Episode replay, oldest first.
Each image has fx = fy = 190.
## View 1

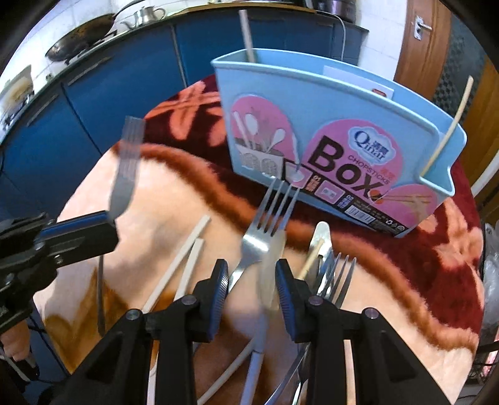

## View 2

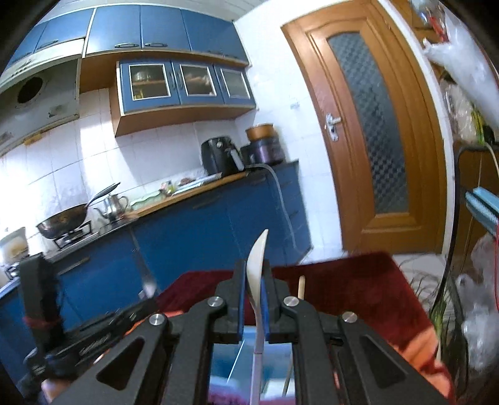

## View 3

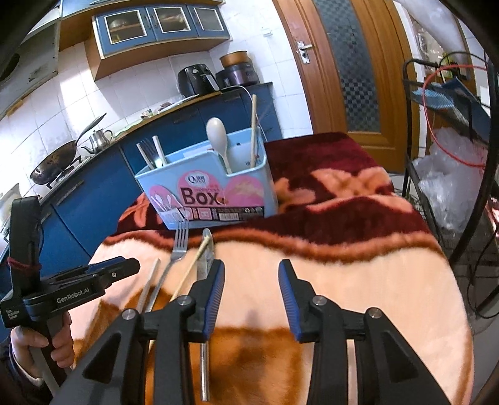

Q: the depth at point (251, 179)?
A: 22.2 centimetres.
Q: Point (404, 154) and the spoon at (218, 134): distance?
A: 141.5 centimetres.
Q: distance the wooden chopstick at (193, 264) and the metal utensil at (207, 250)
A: 2.5 centimetres.
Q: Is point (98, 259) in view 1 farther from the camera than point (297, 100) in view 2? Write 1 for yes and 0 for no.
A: 0
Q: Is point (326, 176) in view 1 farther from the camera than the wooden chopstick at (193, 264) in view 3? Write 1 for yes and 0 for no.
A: 0
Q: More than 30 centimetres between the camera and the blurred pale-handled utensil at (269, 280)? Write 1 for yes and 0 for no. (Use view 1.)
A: 0
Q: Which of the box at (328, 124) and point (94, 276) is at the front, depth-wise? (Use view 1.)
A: The box at (328, 124).
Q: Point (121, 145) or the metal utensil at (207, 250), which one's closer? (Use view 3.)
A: The metal utensil at (207, 250).
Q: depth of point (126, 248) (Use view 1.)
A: 14.3 centimetres.
